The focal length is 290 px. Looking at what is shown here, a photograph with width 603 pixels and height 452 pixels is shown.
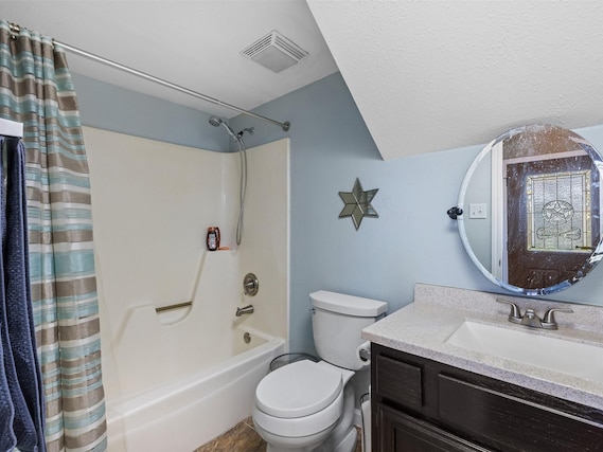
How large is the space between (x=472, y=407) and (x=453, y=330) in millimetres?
283

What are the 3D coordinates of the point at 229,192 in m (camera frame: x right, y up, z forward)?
(-0.62, 0.29, 2.52)

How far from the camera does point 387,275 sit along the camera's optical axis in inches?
63.0

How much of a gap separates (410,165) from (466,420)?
1.11 m

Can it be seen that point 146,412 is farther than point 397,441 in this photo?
Yes

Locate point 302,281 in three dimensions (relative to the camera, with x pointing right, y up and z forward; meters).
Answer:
(0.01, -0.38, 2.02)

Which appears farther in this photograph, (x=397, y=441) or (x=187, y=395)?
(x=187, y=395)

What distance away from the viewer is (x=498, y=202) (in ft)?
4.13

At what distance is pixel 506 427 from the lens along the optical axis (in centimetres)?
81

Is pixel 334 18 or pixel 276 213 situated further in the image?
pixel 276 213

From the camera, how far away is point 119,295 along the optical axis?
74.8 inches

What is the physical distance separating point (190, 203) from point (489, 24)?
2.07 metres

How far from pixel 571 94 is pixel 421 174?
2.00 feet

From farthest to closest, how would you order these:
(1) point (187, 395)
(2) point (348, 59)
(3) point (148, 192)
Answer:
(3) point (148, 192) > (1) point (187, 395) > (2) point (348, 59)

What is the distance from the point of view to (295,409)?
123cm

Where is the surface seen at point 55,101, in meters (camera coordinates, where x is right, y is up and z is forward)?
(-0.97, 0.49, 1.17)

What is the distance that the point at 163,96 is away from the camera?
7.12 ft

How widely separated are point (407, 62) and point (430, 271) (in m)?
0.94

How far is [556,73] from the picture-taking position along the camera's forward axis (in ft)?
3.27

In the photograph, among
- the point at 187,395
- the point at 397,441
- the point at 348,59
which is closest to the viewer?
the point at 397,441

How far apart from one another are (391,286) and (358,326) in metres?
0.28

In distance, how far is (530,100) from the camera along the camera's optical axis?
3.58 feet

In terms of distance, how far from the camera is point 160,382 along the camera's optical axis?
1.87 meters
